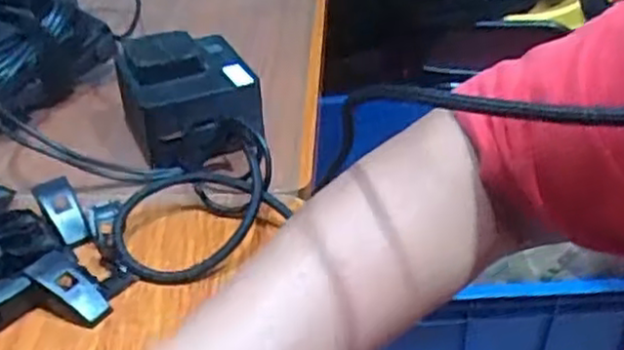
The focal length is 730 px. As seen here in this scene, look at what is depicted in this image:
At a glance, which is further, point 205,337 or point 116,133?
point 116,133

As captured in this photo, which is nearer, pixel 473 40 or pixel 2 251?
pixel 2 251

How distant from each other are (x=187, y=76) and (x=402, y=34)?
0.713 metres

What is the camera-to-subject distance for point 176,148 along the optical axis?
0.434 m

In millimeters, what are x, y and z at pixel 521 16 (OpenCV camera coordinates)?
(323, -245, 1088)

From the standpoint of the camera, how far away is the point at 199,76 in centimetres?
44.3

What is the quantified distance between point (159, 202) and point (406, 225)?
17.1cm

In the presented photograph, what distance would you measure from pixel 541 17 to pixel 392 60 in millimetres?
239

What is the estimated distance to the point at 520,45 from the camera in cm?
109.7

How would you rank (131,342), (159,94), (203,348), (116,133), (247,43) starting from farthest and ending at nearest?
(247,43), (116,133), (159,94), (131,342), (203,348)

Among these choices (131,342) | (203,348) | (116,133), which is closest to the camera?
(203,348)

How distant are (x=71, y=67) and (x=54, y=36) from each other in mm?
23

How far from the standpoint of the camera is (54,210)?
39.8 centimetres

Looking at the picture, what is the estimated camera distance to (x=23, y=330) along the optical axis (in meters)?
0.349

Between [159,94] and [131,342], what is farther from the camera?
[159,94]

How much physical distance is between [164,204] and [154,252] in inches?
1.50

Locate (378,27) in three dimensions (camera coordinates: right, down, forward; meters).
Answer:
(0.101, -0.225, 1.094)

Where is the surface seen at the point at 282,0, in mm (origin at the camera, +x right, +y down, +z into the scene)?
(-27, -163, 674)

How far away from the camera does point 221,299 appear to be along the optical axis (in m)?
0.275

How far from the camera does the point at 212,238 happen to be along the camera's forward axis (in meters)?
0.396

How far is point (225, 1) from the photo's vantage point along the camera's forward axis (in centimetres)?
66.1

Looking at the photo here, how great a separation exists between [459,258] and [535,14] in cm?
89.5

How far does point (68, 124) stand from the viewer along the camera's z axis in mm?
481
